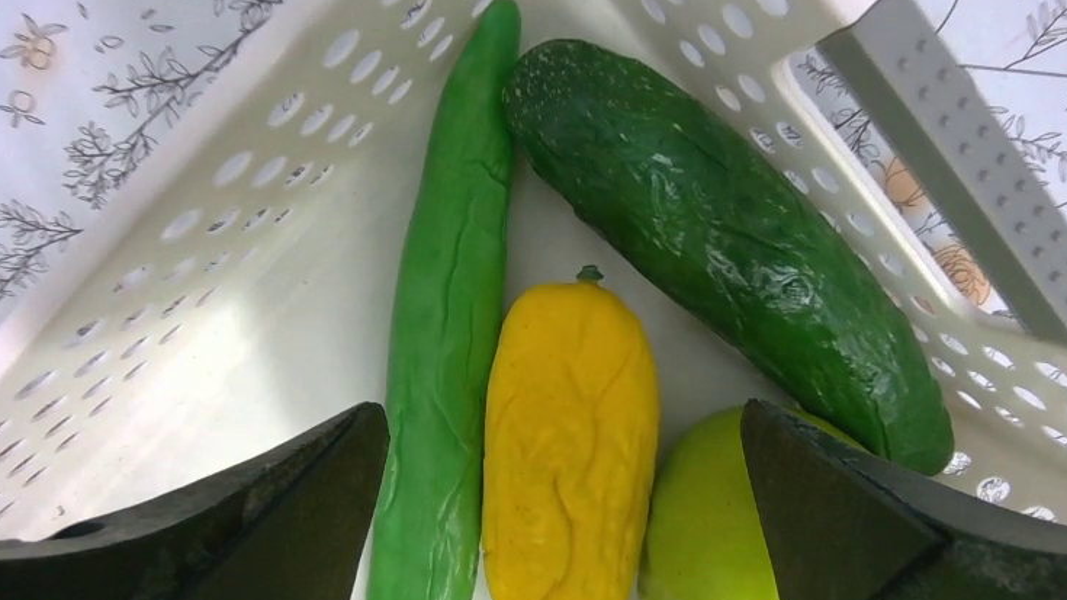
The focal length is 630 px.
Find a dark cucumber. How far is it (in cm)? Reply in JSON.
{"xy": [714, 230], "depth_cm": 15.2}
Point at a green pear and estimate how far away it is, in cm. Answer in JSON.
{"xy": [701, 551], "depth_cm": 16.3}
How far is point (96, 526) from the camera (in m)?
0.079
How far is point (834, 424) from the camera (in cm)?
17.2
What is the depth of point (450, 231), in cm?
16.6
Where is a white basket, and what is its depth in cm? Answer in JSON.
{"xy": [235, 273], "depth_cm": 17.4}
